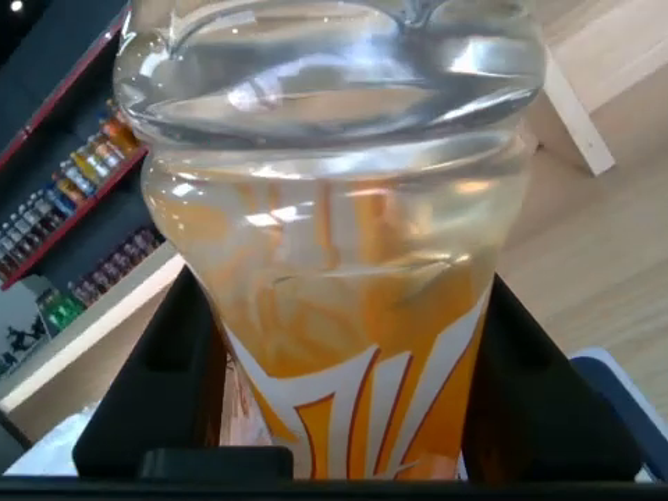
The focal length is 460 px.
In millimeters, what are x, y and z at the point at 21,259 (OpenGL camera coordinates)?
(-1334, -39, -1815)

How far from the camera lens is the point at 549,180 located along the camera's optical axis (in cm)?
44.1

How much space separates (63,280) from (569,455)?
2.313m

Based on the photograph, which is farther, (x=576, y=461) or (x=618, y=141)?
(x=618, y=141)

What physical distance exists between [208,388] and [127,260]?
1.968 m

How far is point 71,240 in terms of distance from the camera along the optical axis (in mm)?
1894

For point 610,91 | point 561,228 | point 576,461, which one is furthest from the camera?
point 610,91

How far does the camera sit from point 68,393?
2.127ft

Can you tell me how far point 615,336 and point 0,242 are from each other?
2163 mm

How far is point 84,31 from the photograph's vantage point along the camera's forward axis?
1.603 m

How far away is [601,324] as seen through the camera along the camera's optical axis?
29.9 cm

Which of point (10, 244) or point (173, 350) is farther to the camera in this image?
point (10, 244)

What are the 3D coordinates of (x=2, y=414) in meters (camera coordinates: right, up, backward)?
(-0.414, -0.204, -0.527)

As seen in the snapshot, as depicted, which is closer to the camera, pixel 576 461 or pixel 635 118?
pixel 576 461

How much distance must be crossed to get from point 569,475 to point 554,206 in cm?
38.6

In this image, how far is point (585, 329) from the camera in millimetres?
304

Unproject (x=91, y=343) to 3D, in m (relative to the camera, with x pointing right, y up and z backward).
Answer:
(-0.278, -0.106, -0.494)

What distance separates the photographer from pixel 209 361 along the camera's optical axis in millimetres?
83

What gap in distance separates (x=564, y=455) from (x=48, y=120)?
193.4 cm

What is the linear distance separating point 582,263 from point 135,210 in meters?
1.865

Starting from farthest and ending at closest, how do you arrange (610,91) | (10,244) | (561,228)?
(10,244), (610,91), (561,228)

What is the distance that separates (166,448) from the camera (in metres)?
0.065

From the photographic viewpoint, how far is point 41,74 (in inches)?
64.61
